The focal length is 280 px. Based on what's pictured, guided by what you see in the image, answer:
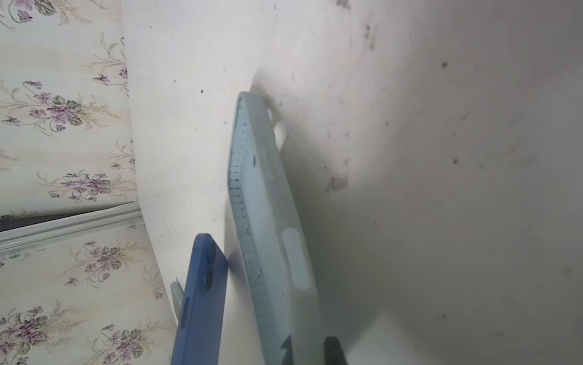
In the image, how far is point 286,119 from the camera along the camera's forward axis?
14.0cm

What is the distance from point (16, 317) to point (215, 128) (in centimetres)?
77.0

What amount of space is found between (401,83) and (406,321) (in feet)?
0.257

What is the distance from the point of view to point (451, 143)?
0.075 m

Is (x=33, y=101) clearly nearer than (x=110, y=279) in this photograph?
Yes

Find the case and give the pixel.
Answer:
[273,225]

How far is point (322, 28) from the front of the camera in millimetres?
109

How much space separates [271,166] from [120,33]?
54.2cm

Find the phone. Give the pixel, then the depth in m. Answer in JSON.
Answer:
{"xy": [195, 333], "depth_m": 0.188}

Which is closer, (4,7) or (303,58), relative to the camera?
(303,58)

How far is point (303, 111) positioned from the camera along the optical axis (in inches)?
5.02

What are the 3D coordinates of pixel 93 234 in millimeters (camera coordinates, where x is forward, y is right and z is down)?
(805, -539, 135)

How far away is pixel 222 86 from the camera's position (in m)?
0.196

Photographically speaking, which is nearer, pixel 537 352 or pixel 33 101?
pixel 537 352

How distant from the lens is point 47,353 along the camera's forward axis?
640 mm

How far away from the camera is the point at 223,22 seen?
0.178 meters

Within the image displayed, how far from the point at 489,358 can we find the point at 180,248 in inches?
17.25

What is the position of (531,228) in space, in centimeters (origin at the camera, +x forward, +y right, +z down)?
(6.3, 5.8, 1.0)

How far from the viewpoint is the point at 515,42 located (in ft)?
0.197
